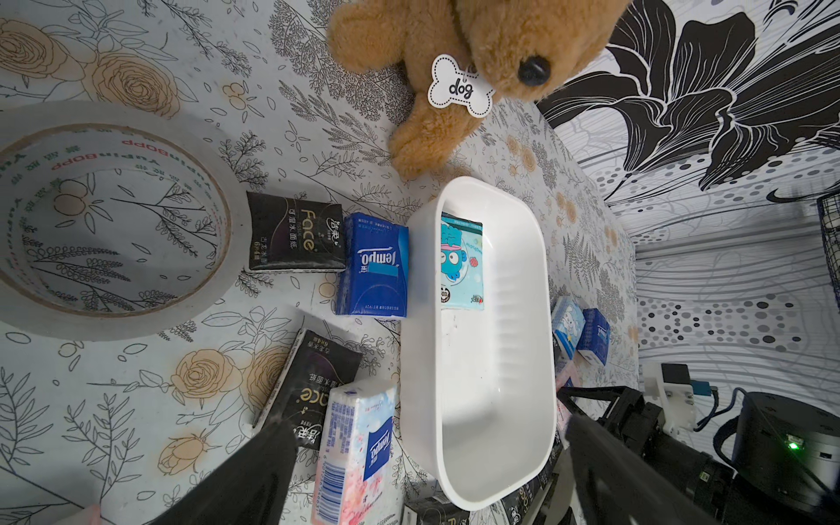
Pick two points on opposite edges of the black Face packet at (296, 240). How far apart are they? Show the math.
Actual span ≈ 4.6 cm
Opposite edges: (296, 199), (296, 271)
Span in pixels = 271 - 199 = 72 px
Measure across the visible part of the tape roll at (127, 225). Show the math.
Actual span ≈ 9.8 cm
Opposite edges: (125, 106), (125, 338)
Span in pixels = 338 - 106 = 232 px
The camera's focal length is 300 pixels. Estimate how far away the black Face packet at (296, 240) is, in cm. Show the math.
Distance = focal length × actual span / span in pixels = 300 × 4.6 / 72 = 19.2 cm
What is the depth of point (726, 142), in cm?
51.6
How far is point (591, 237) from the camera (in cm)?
59.8
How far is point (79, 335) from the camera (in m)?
0.12
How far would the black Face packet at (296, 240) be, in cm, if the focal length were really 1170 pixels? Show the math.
Distance = focal length × actual span / span in pixels = 1170 × 4.6 / 72 = 74.8 cm
